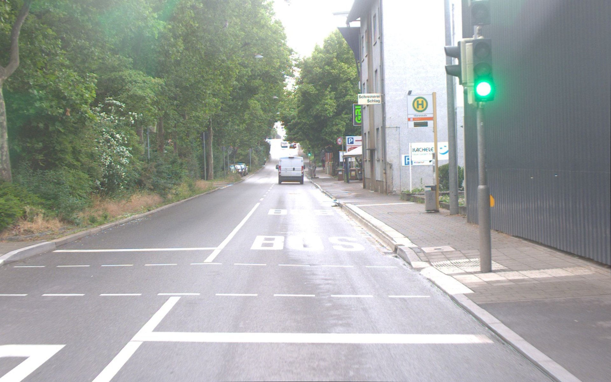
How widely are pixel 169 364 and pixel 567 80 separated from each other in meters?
10.2

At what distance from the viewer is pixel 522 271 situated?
50.1 ft

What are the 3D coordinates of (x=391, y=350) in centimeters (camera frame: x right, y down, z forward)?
(76, 140, 943)

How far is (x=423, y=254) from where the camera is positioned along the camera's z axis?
1815 cm

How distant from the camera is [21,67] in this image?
2472 cm

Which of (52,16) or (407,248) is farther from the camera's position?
(52,16)

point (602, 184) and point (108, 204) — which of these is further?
point (108, 204)

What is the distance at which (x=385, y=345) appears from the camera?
9699 millimetres

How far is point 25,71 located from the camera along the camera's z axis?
1021 inches

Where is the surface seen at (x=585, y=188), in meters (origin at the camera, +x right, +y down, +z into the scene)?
(4.11, 0.02, 15.93)

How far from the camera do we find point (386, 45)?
54181mm

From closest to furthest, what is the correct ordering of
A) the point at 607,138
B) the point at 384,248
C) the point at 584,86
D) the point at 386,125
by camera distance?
1. the point at 607,138
2. the point at 584,86
3. the point at 384,248
4. the point at 386,125

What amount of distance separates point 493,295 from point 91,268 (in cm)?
691

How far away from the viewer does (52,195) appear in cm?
2527

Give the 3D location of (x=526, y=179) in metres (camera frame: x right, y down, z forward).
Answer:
(4.11, -0.14, 20.07)

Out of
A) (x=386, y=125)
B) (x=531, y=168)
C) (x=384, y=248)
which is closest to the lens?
(x=531, y=168)

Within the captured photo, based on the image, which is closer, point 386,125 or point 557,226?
point 557,226

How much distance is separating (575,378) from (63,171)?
19.7 metres

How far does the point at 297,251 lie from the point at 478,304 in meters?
8.12

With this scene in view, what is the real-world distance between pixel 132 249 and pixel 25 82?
287 inches

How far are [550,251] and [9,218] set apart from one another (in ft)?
35.0

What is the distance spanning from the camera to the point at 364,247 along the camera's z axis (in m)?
21.5

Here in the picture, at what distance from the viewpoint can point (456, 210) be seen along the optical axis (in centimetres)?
3080
